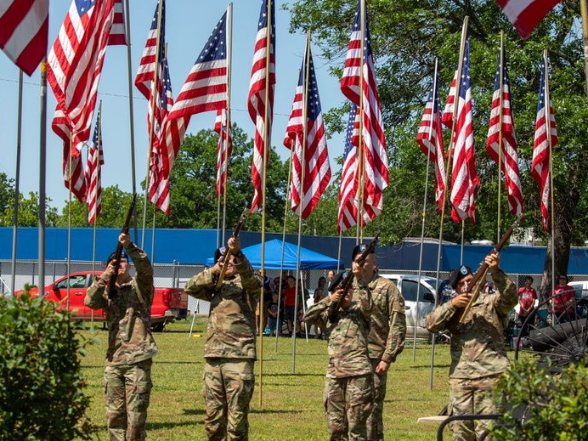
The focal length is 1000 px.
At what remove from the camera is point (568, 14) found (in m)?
26.6

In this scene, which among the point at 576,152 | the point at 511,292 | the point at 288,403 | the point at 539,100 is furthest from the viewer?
the point at 576,152

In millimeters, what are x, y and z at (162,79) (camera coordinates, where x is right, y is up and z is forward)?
(-2240, 2406, 17224)

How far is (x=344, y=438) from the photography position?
8.56 metres

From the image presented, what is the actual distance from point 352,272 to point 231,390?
147 cm

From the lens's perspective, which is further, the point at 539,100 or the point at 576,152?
the point at 576,152

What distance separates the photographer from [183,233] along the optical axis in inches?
1482

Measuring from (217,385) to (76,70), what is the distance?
312 cm

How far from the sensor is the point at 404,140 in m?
27.2

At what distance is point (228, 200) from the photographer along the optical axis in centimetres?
7519

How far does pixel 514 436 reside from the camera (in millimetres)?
4767

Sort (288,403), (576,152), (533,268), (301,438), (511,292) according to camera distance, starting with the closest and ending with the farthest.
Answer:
(511,292) → (301,438) → (288,403) → (576,152) → (533,268)

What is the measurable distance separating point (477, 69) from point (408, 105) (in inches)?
176

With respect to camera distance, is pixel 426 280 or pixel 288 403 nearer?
pixel 288 403

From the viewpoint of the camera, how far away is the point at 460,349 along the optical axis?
8631mm

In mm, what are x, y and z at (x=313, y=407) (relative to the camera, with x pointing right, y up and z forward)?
(262, -2558, 13697)

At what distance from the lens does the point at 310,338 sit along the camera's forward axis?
29347mm

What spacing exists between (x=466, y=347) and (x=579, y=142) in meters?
16.7

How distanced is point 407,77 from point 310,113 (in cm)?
1367

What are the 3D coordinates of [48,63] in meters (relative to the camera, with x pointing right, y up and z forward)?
(-2.33, 1.49, 9.59)

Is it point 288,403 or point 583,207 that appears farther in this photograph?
point 583,207

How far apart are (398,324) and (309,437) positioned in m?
2.44

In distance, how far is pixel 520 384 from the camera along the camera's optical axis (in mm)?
4879
